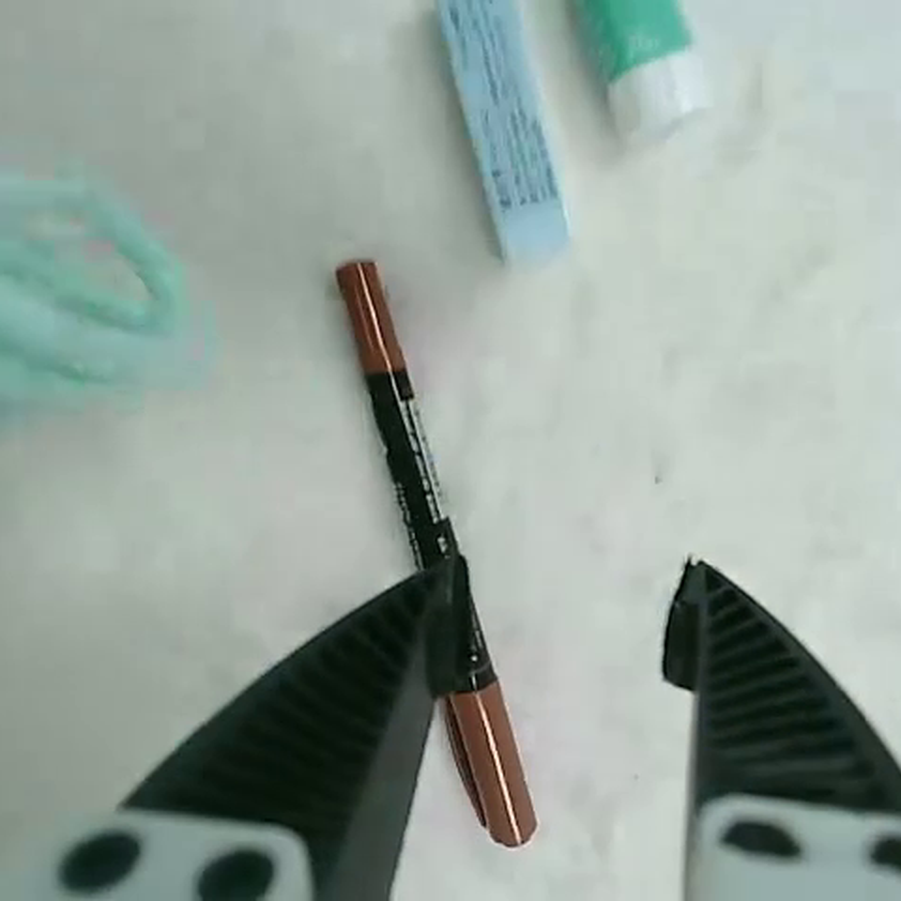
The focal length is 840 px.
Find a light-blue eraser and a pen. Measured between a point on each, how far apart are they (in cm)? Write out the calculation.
Light-blue eraser: pixel (528, 183), depth ≈ 19.4 cm
Pen: pixel (477, 727), depth ≈ 20.7 cm
Difference in the image plane ≈ 13.0 cm
Depth difference = 20.7 - 19.4 = 1.3 cm
Straight-line distance = √(difference in the image plane² + depth difference²) = √(13.0² + 1.3²) = 13.1 cm
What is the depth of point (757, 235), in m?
0.205
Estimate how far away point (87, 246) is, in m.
0.198
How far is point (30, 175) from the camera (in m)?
0.198
